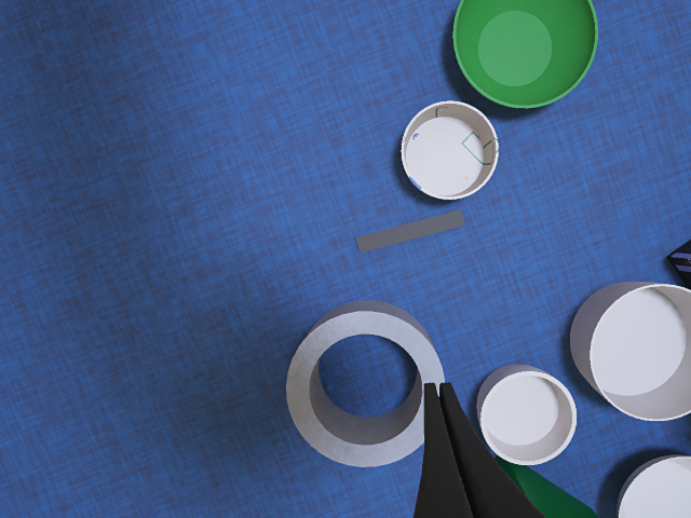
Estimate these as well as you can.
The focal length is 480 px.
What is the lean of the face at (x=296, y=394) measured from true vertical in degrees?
90
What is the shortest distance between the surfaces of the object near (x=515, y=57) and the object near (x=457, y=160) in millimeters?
11
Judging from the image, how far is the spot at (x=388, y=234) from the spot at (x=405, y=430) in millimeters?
138
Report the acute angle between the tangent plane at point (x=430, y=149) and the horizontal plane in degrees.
0
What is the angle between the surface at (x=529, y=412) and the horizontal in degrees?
0
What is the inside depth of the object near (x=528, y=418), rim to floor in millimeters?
21
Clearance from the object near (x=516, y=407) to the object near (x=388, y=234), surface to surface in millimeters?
111
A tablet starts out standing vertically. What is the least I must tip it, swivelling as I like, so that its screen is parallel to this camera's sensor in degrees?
84
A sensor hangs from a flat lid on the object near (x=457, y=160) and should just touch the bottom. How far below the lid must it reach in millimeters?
27
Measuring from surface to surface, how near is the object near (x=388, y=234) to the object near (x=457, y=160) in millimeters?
10
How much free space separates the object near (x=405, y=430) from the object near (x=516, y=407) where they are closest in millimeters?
31
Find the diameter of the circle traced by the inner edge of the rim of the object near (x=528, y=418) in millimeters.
63
